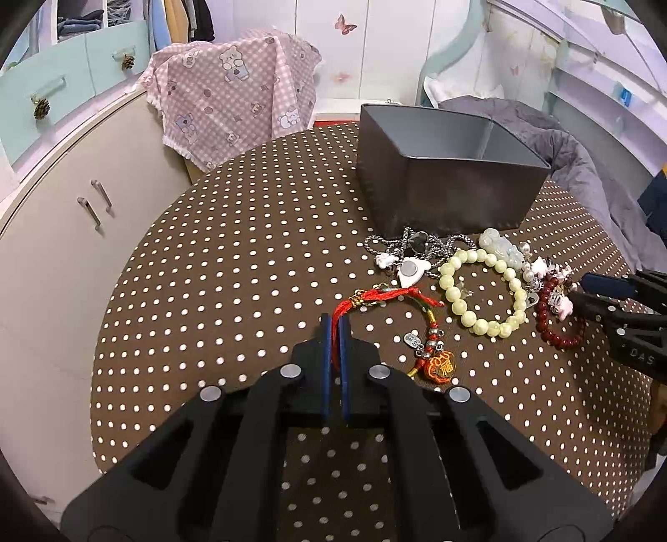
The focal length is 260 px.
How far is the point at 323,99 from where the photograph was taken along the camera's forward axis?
4.428ft

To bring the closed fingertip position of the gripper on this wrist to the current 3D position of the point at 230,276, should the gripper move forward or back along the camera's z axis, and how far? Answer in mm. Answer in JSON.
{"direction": "forward", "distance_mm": 24}

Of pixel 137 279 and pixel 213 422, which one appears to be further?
pixel 137 279

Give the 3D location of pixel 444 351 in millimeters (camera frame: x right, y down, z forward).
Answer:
(59, 50, 123)

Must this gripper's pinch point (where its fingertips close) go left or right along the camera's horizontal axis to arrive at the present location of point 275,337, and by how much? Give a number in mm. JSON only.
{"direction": "left", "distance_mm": 32}

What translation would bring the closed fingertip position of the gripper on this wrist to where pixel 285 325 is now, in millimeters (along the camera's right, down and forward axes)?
(-27, 2, 5)

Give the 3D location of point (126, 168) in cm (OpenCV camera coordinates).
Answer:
(-60.4, -26.1, 53.1)

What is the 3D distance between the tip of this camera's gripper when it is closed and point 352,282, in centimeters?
3.3

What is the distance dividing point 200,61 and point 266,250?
0.84 meters

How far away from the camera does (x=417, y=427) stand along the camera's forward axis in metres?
0.05

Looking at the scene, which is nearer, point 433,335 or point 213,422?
point 213,422

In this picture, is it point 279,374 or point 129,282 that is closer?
point 279,374

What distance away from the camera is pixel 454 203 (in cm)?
15.5

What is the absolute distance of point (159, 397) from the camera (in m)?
0.10

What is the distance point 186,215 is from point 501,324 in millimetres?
248

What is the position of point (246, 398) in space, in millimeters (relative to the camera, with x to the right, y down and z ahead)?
(-27, 44, 68)

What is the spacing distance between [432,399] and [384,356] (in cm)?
5.8

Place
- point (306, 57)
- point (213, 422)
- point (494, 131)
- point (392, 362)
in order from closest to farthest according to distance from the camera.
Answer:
point (213, 422) → point (392, 362) → point (494, 131) → point (306, 57)

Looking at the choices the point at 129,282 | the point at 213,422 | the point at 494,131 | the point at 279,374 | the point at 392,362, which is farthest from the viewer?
the point at 494,131

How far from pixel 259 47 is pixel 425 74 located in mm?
1122

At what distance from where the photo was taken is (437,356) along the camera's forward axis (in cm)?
12.0

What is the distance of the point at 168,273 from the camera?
0.15 m

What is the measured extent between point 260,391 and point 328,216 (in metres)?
0.14

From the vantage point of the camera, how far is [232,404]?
6.5 centimetres

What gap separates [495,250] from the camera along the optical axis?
165mm

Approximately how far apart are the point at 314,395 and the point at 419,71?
175.0cm

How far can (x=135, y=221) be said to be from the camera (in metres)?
0.60
